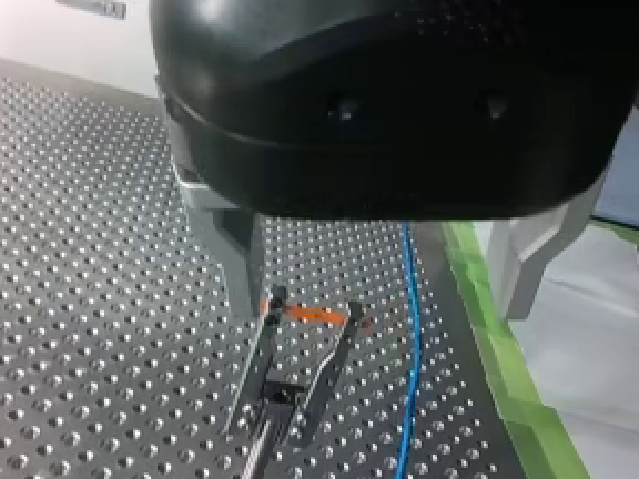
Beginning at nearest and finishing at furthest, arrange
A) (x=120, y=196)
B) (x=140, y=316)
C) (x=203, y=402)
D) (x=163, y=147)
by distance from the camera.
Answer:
(x=203, y=402), (x=140, y=316), (x=120, y=196), (x=163, y=147)

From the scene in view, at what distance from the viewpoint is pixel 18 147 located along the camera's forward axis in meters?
0.620

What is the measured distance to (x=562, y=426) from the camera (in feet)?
1.582

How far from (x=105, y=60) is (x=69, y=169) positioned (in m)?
0.318

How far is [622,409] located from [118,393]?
1.269ft

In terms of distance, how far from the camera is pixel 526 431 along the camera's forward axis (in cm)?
46.4

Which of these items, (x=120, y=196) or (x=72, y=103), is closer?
(x=120, y=196)

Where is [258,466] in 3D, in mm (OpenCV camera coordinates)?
(-23, 86, 252)

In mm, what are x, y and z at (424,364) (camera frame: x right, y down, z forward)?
(79, 94, 500)

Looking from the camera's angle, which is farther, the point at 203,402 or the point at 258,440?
the point at 203,402

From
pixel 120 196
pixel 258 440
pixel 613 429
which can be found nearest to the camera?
pixel 258 440

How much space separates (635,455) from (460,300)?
19.0 cm

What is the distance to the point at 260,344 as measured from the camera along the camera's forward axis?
0.222 meters

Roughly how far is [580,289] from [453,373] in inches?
11.94

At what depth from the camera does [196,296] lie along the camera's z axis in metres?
0.494

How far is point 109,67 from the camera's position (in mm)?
879

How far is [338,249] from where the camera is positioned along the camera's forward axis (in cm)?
62.3

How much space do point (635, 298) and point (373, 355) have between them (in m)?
0.442

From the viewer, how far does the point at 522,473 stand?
1.398 feet

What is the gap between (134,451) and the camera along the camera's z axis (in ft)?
1.163

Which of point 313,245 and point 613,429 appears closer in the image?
point 613,429

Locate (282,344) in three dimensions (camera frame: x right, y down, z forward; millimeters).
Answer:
(-26, 74, 472)

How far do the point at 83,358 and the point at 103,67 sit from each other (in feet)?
1.878
